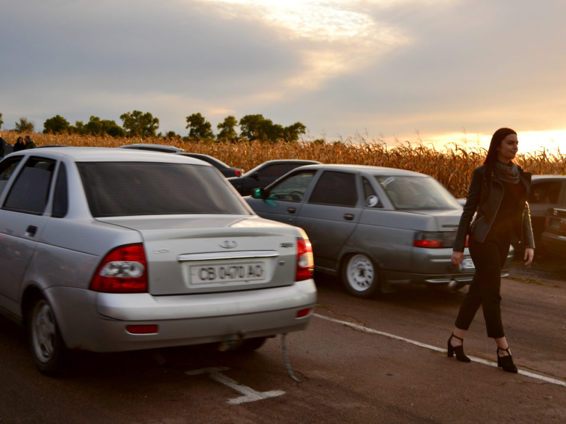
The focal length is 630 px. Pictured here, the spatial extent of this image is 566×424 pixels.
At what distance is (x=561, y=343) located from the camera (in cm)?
624

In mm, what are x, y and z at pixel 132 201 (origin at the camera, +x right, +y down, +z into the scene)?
(-1084, -78, 4583)

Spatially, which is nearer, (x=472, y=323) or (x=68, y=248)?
(x=68, y=248)

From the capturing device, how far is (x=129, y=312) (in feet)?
12.5

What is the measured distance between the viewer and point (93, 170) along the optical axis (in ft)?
15.5

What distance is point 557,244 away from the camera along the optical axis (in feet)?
33.9

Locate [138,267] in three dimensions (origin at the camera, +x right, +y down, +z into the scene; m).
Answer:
(-0.89, 0.34, 3.90)

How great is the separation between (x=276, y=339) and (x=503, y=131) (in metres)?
2.66

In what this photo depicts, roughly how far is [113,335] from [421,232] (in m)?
4.46

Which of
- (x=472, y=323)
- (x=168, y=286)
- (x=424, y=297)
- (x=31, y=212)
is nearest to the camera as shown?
(x=168, y=286)

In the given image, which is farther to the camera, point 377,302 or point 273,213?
point 273,213

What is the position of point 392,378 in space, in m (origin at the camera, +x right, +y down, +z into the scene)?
(0.83, 1.26, 4.83)

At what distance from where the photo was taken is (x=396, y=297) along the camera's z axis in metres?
8.24

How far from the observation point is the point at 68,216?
172 inches

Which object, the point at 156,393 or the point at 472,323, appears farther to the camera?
the point at 472,323

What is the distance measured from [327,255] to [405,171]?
1619 millimetres

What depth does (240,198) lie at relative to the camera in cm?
528

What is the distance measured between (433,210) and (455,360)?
9.48 feet

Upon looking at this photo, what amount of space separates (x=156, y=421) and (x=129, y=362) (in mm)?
1224

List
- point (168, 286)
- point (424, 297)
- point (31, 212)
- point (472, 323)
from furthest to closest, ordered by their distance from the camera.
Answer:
point (424, 297)
point (472, 323)
point (31, 212)
point (168, 286)

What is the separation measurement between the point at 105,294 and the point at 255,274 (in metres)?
1.00

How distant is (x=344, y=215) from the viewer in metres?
8.26

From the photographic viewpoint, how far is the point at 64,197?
14.9 feet
